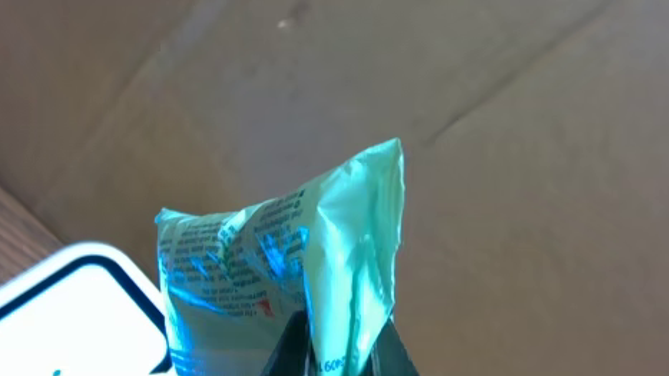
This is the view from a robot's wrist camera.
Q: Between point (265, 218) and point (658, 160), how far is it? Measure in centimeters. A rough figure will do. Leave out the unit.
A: 21
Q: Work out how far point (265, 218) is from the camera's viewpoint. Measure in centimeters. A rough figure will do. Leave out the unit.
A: 10
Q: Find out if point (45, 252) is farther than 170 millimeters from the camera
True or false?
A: true
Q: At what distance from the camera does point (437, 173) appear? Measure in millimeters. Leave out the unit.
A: 254
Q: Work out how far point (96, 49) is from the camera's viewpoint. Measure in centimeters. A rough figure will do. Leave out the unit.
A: 28
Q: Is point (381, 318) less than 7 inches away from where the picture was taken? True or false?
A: true
